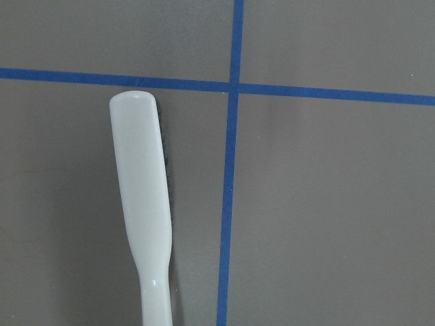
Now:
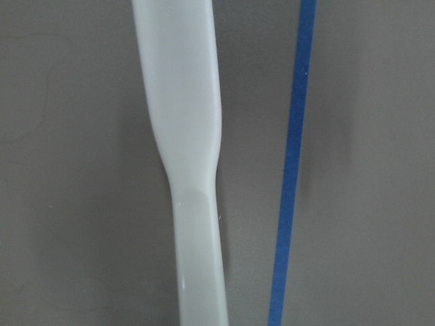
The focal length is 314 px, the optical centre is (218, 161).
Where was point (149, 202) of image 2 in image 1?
[127, 281]
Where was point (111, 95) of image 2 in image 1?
[102, 210]
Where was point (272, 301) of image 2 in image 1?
out of view
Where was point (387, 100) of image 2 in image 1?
[282, 207]
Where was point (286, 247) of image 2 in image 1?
[224, 309]
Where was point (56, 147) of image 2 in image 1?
[63, 246]
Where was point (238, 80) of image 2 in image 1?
[185, 197]
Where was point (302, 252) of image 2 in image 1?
[235, 312]
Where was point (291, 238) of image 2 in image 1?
[227, 302]
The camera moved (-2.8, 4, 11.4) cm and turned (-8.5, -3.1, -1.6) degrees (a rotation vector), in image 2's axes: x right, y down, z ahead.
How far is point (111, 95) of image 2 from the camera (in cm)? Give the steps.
In image 1: (102, 210)
Lens distortion: small
With the camera's turn undone = (102, 210) rotated by (8.5, 3.1, 1.6) degrees = (121, 160)
Parallax in y = 160 - 95 = 65 px
Pixels from centre = 160 - 161 = -1 px
Depth = (focal length * move down - pixels from centre * move ahead) / parallax = (314 * 4 - (-1) * 11.4) / 65 = (1256 - (-11.4)) / 65 = 1267.4 / 65 = 19.5 cm
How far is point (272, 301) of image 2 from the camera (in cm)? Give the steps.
In image 1: out of view, so can't triangulate
Depth ≈ 23.2 cm
